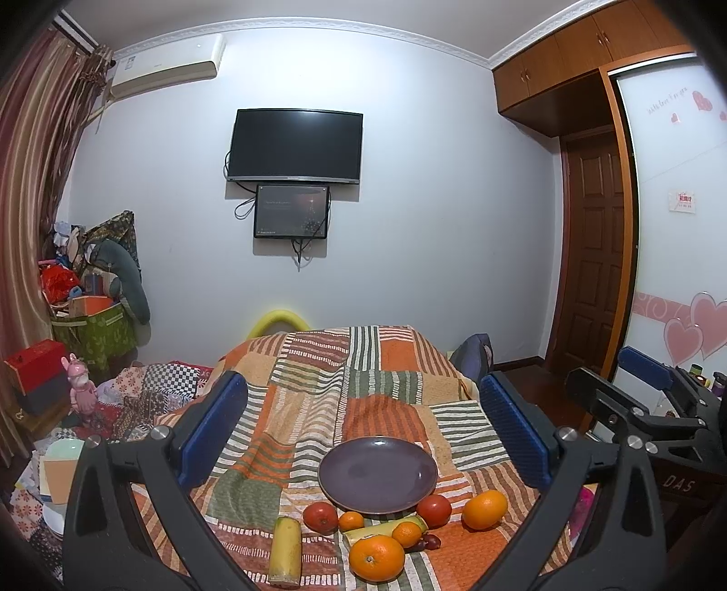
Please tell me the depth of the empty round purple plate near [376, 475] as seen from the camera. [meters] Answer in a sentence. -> Measured from the camera, the empty round purple plate near [376, 475] is 0.39 m away.
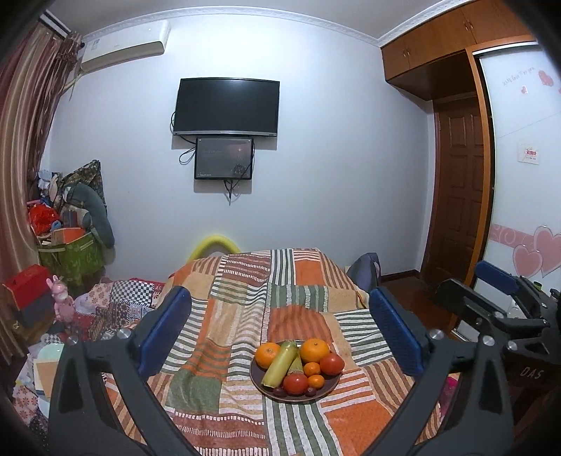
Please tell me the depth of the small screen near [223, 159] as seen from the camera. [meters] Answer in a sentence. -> Measured from the camera, the small screen near [223, 159] is 1.34 m away.
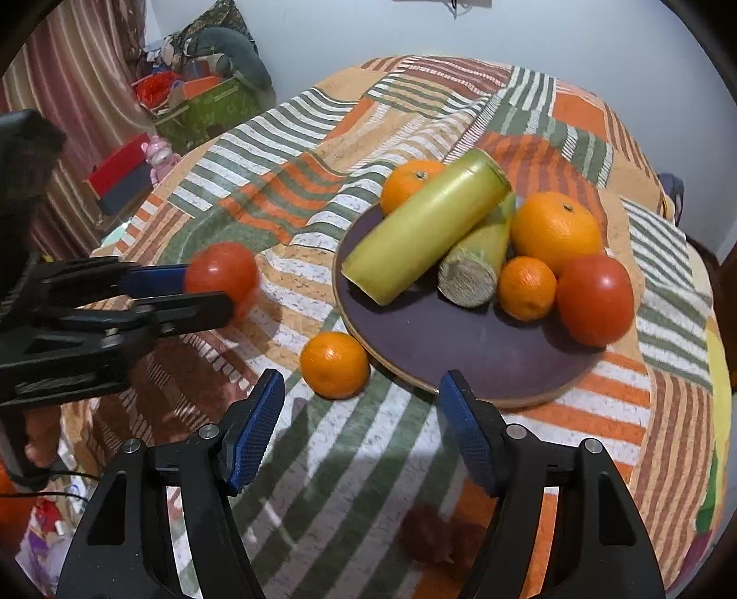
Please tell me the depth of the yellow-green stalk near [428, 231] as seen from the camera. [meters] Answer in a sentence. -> Measured from the camera, the yellow-green stalk near [428, 231] is 0.14 m away.
